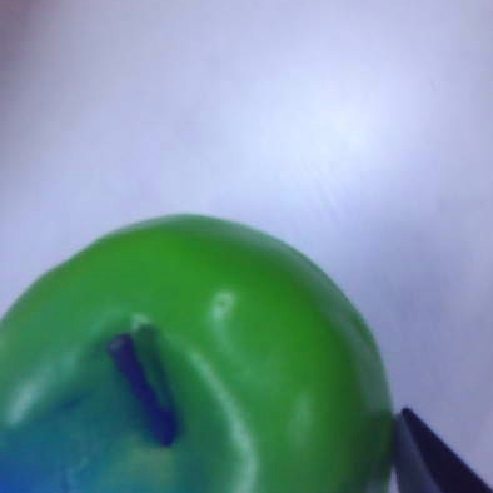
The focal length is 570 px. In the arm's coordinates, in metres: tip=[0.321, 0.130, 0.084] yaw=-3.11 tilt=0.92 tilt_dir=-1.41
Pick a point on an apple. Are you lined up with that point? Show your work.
Apple: at (177, 365)
Spot straight below the gripper: (174, 421)
Gap right in the image ≈ 0.004 m
Gap up in the image ≈ 0.007 m
Image right, in the arm's axes = (cos(yaw), sin(yaw)) = (cos(-3.11), sin(-3.11)) = (-1.000, -0.032)
Image up, in the arm's axes = (-sin(yaw), cos(yaw)) = (0.032, -1.000)
Move = gap right * image right + gap up * image up = 0.004 * (-1.000, -0.032) + 0.007 * (0.032, -1.000) = (-0.004, -0.007) m
Target = tip + move = (0.321, 0.130) + (-0.004, -0.007) = (0.317, 0.123) m
Distance to move = sqrt((-0.004)^2 + (-0.007)^2) = 0.008 m
Lined up (within 0.02 m)? 0.008 < 0.02, so yes
